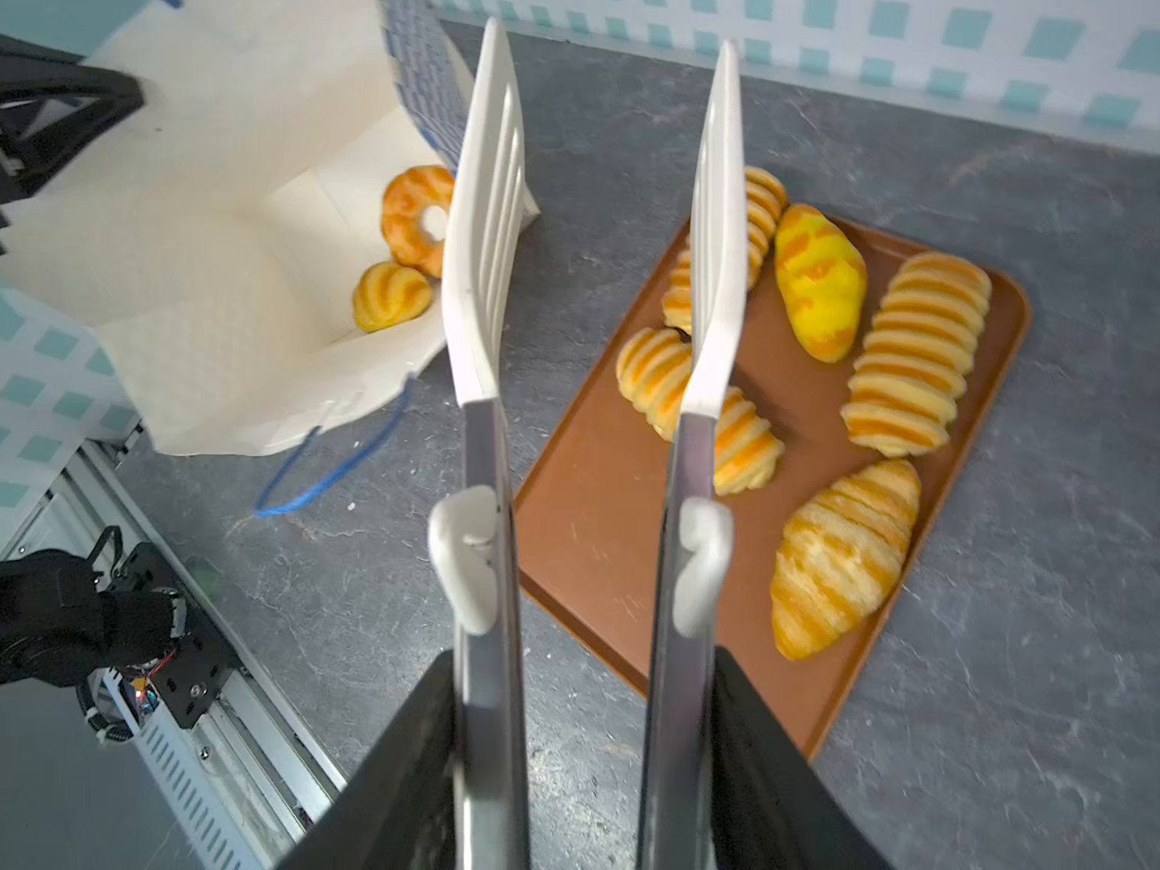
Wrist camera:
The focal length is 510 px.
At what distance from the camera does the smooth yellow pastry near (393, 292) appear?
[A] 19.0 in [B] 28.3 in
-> A
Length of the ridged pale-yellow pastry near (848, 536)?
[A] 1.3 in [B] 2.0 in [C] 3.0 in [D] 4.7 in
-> D
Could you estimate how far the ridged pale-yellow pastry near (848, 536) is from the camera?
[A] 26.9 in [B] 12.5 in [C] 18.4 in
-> B
